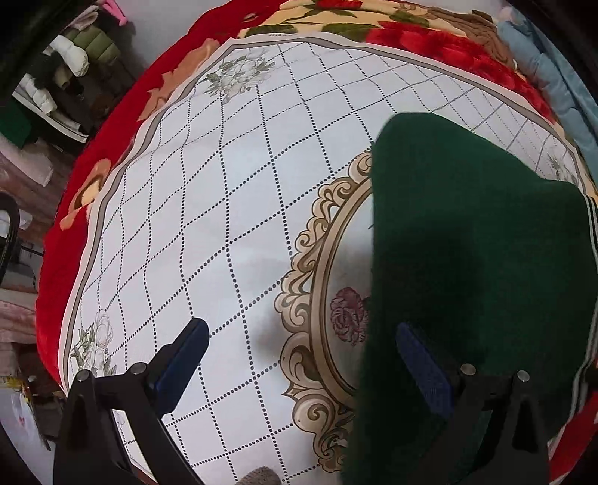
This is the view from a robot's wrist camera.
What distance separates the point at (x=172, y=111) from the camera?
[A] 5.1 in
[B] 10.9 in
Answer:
B
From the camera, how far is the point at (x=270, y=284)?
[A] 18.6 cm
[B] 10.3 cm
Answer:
A
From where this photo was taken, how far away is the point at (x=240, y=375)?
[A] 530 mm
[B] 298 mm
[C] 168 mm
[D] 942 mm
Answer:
C
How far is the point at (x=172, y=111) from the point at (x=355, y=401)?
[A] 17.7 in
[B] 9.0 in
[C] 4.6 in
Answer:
A
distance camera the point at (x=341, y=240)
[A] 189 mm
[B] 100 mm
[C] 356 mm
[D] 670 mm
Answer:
A
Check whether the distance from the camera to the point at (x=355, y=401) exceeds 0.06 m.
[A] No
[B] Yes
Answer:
B
